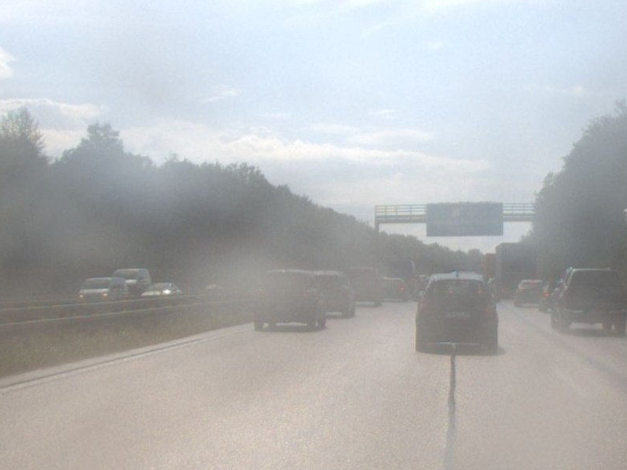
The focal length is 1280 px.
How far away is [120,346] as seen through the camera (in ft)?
87.0

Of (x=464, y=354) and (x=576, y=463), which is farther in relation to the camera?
(x=464, y=354)

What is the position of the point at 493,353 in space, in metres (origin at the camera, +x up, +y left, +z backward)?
(-2.32, -3.68, -25.96)

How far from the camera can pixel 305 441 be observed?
464 inches

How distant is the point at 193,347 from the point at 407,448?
664 inches

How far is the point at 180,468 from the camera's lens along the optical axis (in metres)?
10.5

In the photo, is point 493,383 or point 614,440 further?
point 493,383

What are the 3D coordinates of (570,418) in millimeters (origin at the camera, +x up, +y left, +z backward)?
(-1931, -2829, -13912)

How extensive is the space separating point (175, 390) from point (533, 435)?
21.6ft

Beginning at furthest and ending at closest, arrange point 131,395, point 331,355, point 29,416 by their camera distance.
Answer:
point 331,355, point 131,395, point 29,416

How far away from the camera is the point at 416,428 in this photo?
12.8 meters

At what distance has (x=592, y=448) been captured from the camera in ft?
37.3

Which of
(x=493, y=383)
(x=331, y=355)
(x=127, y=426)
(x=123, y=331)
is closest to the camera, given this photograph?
(x=127, y=426)

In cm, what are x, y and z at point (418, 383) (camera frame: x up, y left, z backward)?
(-207, -152, -1861)

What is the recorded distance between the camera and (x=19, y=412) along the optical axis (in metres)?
14.3

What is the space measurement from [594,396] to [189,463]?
7622 millimetres

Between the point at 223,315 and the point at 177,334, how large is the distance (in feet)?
33.3

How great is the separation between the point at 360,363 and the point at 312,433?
1054 centimetres

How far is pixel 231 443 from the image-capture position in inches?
474

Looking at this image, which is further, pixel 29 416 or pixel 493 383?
pixel 493 383

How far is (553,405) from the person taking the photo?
1558cm

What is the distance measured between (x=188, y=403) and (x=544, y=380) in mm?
6202

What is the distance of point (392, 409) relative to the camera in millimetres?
14872
